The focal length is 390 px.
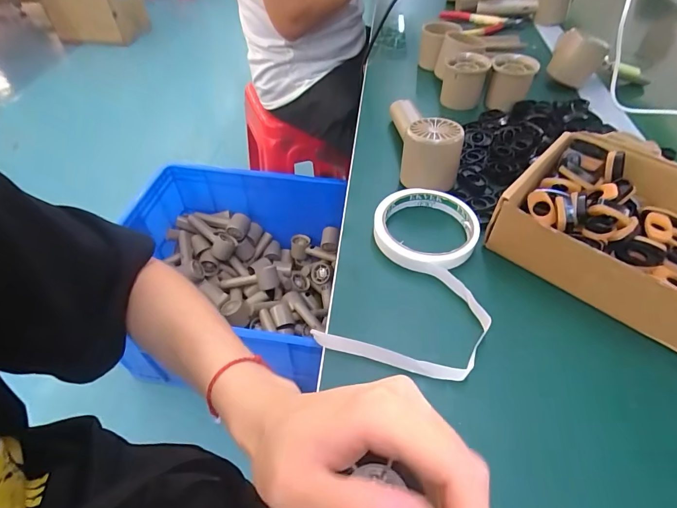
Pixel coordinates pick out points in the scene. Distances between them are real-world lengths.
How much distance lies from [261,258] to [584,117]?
0.83m

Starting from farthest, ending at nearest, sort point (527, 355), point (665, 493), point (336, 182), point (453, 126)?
point (336, 182), point (453, 126), point (527, 355), point (665, 493)

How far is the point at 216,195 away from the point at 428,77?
691 millimetres

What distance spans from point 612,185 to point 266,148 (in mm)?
892

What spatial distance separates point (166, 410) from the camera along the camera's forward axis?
38.06 inches

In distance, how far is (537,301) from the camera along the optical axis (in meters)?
0.31

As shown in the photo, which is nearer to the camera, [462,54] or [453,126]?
[453,126]

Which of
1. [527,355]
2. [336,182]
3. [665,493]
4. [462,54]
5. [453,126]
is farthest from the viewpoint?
[336,182]

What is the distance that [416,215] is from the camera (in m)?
0.38

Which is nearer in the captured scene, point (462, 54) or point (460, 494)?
point (460, 494)

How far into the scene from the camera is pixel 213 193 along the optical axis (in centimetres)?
106.7

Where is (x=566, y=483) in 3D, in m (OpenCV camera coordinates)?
(0.133, 0.135, 0.229)

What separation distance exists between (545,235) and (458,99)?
295 mm

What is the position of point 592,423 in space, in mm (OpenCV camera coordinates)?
(163, 109, 251)

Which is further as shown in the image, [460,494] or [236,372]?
[236,372]

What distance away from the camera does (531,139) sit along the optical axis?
1.423 feet

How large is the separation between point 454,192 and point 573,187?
4.02 inches

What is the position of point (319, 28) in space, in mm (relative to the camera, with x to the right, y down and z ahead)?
(-42, -485, 827)

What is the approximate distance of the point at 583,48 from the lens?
1.682 ft

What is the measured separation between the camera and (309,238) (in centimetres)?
111.2

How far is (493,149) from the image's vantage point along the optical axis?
1.403 ft

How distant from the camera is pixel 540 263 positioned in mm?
316

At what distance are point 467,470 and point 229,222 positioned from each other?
1004 millimetres
